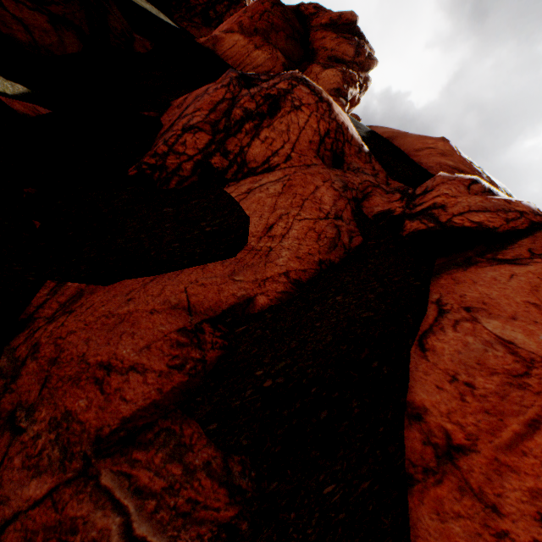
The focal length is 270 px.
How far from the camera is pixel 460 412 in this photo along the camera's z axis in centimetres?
323

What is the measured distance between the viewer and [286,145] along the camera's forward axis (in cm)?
625

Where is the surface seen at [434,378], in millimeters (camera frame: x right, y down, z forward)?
(2164, 1426, 3578)

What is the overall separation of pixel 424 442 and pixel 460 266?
2.90 m

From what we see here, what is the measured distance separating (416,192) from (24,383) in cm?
744

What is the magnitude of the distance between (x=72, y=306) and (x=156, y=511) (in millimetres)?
3055

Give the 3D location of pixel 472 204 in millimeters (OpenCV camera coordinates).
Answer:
(3715, -1223, 4984)

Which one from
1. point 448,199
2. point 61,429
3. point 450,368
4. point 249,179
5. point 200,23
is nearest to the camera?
point 61,429

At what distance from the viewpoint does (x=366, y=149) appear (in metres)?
6.81

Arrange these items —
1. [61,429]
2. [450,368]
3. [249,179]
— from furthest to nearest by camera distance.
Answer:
[249,179] → [450,368] → [61,429]

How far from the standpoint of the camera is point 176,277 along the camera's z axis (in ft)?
14.6

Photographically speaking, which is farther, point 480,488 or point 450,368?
point 450,368

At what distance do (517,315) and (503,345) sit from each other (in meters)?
0.54

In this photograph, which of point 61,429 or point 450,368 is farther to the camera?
point 450,368

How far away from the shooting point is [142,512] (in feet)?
9.21

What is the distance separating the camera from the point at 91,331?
12.4 ft

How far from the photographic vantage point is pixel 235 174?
6215 millimetres

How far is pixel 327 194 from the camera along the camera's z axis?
5398 millimetres

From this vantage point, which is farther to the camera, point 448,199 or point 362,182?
point 362,182

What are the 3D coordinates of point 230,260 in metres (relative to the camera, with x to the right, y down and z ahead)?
(-0.70, -0.18, 4.71)

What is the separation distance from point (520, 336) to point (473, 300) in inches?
29.3

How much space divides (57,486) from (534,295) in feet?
20.7

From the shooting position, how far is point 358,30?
19.1 metres
